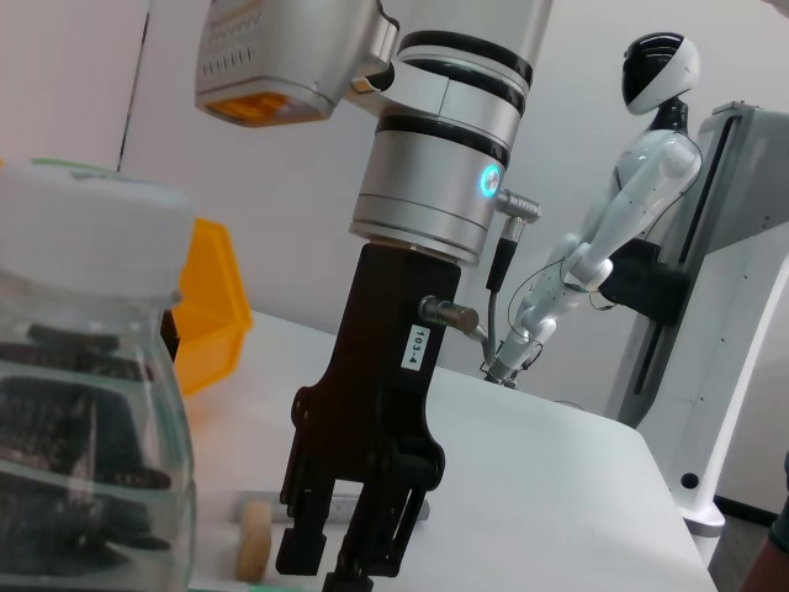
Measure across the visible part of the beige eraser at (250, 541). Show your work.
Real span ~ 1.4 cm
Edge pixels: (239, 540), (270, 543)
Apparent span = sqrt((270 - 239)**2 + (543 - 540)**2) = 31 px
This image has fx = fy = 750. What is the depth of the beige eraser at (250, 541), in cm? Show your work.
Depth = focal length * real span / apparent span = 750 * 1.4 / 31 = 33.9 cm
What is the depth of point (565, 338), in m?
2.50
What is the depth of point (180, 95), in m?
0.81
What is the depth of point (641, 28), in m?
2.37
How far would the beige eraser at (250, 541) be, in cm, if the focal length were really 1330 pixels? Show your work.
Depth = focal length * real span / apparent span = 1330 * 1.4 / 31 = 60.1 cm
